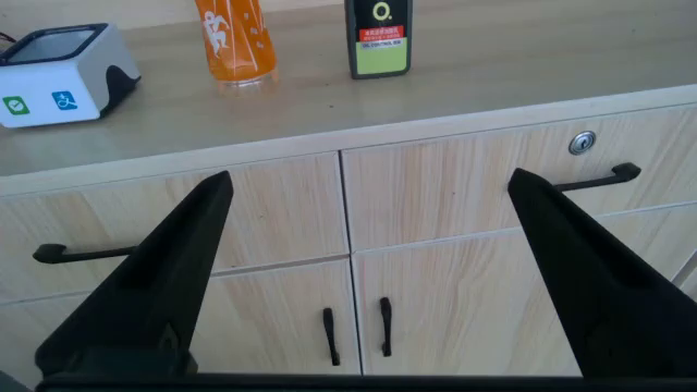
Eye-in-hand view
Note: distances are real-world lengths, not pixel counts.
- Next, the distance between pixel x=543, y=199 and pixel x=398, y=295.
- Just about 33.4 cm.
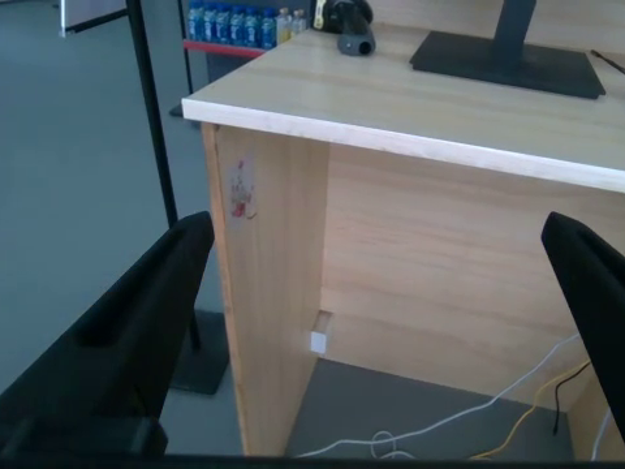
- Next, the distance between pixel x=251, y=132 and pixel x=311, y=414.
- Just about 86.0 cm.
